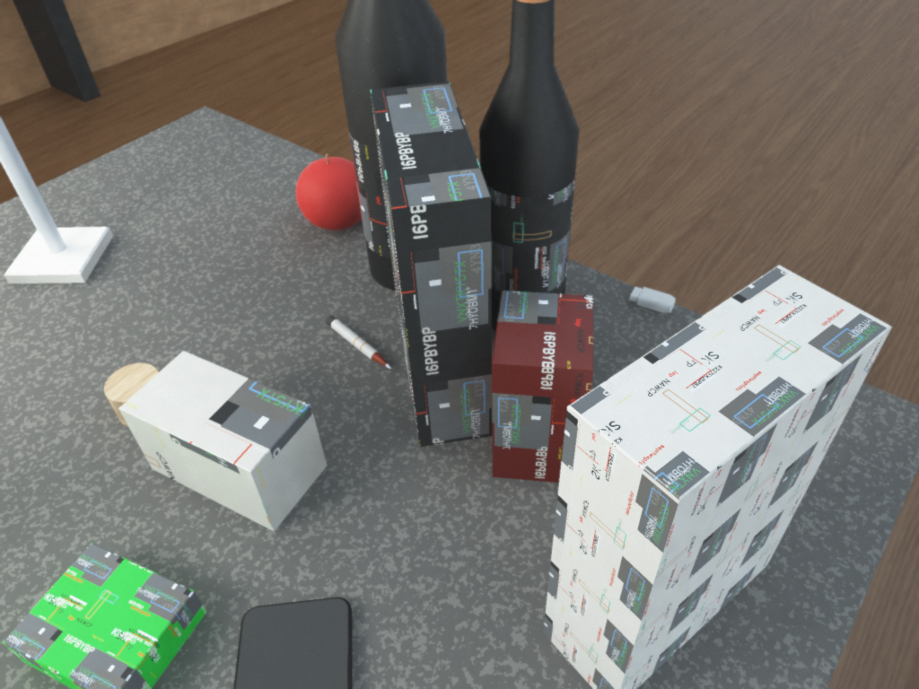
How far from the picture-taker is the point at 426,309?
0.476m

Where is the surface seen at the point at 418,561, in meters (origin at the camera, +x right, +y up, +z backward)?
(-0.028, -0.150, -0.505)

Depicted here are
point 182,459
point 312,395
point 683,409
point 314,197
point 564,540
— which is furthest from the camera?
point 314,197

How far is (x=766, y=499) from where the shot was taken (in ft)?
1.228

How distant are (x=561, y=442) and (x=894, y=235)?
1.884 metres

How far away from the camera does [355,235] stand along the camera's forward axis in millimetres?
782

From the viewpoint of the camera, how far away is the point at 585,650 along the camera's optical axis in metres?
0.422

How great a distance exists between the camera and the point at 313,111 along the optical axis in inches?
103.20

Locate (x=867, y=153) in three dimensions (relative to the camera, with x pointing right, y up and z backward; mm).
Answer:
(1282, 600, -2290)

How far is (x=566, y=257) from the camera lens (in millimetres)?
623

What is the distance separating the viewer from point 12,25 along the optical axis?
2.653 meters

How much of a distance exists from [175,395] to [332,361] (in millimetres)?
154

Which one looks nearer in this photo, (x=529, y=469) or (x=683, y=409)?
(x=683, y=409)

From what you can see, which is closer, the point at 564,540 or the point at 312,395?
the point at 564,540

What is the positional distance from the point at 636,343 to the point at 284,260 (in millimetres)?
366

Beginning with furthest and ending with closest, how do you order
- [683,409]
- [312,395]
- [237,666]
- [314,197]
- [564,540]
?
[314,197]
[312,395]
[237,666]
[564,540]
[683,409]

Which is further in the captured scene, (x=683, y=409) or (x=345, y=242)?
(x=345, y=242)

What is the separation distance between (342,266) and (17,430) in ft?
1.053

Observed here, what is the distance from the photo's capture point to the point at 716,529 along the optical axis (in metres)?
0.341

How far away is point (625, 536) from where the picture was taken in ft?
1.058

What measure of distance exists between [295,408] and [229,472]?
6.1cm

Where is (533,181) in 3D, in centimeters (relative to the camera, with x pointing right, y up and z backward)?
(5.5, 12.2, -54.5)

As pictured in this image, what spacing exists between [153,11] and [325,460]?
3061 mm
